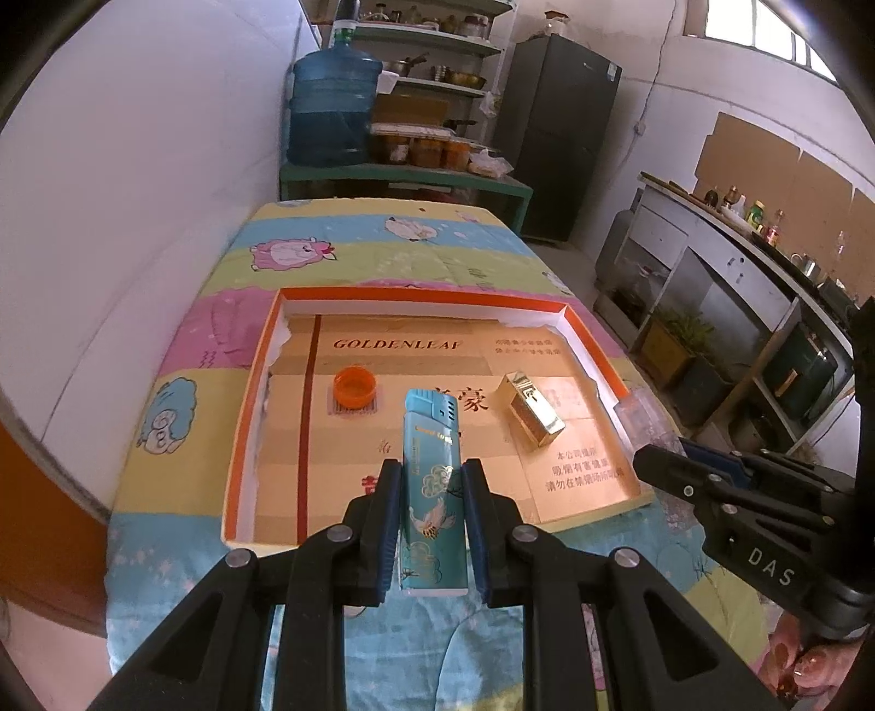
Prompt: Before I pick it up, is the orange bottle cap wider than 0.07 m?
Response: No

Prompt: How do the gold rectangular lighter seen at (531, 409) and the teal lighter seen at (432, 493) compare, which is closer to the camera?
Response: The teal lighter

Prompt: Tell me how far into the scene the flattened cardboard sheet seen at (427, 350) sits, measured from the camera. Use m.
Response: ~0.295 m

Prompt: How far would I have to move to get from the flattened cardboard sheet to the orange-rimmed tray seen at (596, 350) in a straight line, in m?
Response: ~0.165 m

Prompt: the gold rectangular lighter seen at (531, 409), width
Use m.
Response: ~0.028 m

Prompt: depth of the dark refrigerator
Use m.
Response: ~1.521 m

